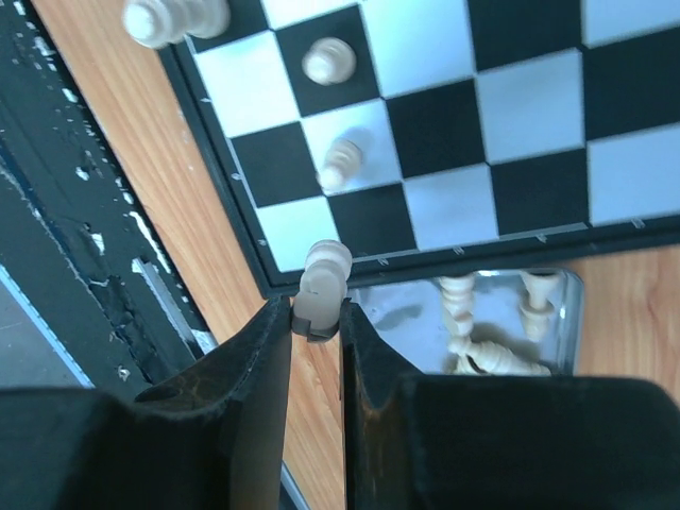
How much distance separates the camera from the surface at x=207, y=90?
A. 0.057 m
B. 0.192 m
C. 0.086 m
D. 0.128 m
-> B
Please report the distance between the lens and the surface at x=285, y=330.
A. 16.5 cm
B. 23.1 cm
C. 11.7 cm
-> C
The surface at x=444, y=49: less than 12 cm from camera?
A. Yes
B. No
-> B
